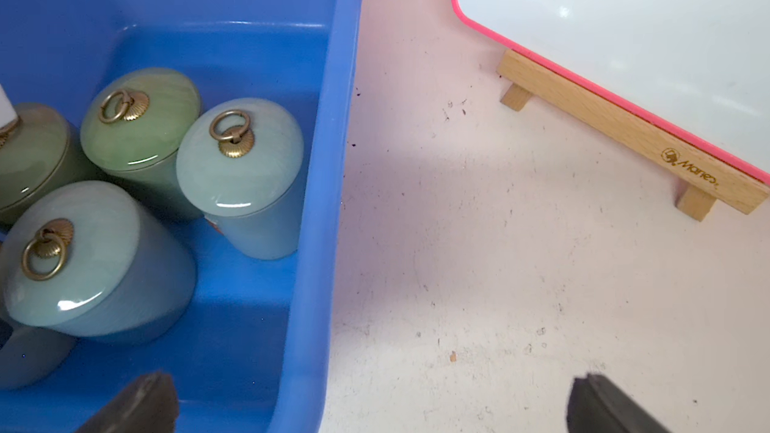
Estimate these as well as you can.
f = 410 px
Q: Forward distance along the approach axis, fingertips to the wooden stand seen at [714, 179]?
A: ~186 mm
Q: Forward distance along the approach axis, fingertips to the tea canister seen at [95, 274]?
A: ~111 mm
Q: does the tool need to go right to center on the wooden stand
Return a boolean.
A: true
Q: Estimate the left/right move needed to align the gripper with the tea canister seen at [95, 274].
A: left: 156 mm
